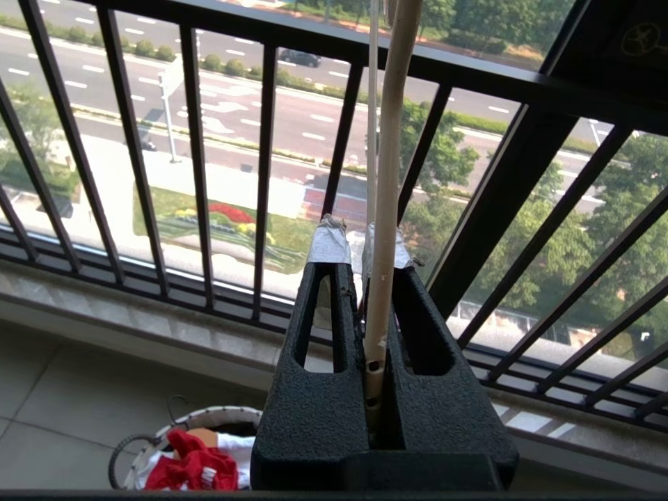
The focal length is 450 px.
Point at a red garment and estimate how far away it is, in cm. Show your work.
Position in the image: (205, 470)
Endpoints: (159, 459), (233, 461)
Span in pixels = sqrt((233 - 159)^2 + (461 - 459)^2) = 74 px
True span ≈ 15.3 cm
Depth = focal length * true span / span in pixels = 450 * 15.3 / 74 = 93.0 cm
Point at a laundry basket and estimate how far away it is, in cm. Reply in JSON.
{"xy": [233, 419], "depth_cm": 104.5}
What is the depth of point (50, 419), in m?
1.266
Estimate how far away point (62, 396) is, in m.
1.303
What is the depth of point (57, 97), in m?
0.782
